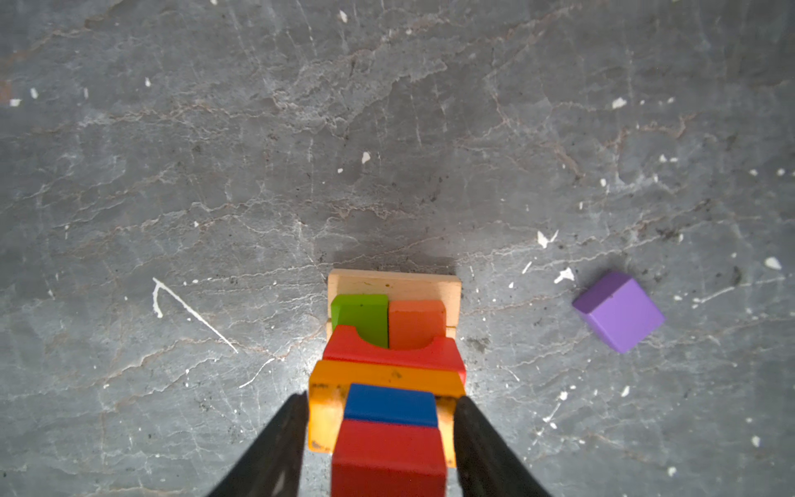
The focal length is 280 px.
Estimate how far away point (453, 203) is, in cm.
16.0
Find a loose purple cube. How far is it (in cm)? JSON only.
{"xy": [618, 311], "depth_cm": 14.9}
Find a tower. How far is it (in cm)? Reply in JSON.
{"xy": [392, 336], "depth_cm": 14.3}
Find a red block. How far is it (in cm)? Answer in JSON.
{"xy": [386, 455], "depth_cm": 7.3}
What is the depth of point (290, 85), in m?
0.16
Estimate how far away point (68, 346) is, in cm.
19.2
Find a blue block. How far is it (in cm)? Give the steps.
Location: (388, 404)
Edges: (347, 401), (436, 409)
Apparent size = sqrt((436 - 347)^2 + (409 - 401)^2) = 89 px
Real size ≈ 2.8 cm
Distance = focal length * real size / apparent size = 280 * 2.8 / 89 = 8.8 cm
